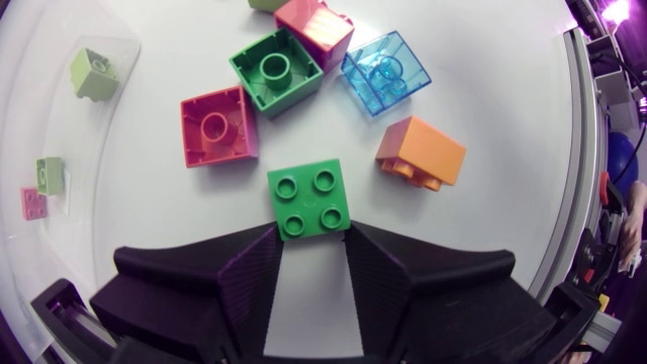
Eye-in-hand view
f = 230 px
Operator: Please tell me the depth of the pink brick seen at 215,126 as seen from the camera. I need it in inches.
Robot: Roughly 3.9 inches.
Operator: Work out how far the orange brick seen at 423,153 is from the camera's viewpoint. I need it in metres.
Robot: The camera is 0.087 metres from the orange brick seen at 423,153.
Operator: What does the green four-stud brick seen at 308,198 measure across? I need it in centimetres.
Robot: Close to 3.2 centimetres.
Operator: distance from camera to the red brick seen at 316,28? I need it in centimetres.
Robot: About 8.6 centimetres.
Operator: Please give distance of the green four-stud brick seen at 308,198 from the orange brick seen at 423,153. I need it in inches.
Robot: Close to 2.1 inches.
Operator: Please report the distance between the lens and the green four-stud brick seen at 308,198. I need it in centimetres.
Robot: Roughly 9.8 centimetres from the viewpoint.
